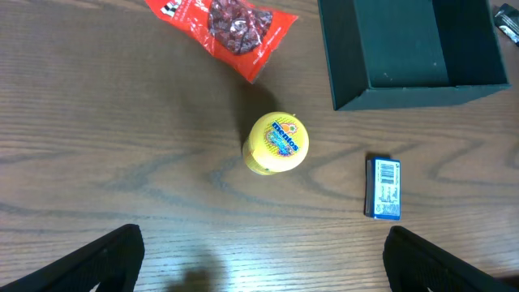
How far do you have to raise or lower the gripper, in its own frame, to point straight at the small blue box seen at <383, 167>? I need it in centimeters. down: 9.8 cm
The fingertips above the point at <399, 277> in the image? yes
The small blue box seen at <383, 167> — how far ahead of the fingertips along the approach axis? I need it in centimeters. 21.7 cm
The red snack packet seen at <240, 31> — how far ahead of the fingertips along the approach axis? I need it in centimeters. 27.9 cm
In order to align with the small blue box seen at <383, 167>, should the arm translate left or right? right
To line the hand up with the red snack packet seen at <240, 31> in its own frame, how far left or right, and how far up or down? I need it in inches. left: 1.0 in and up: 2.2 in
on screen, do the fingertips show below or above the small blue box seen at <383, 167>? below
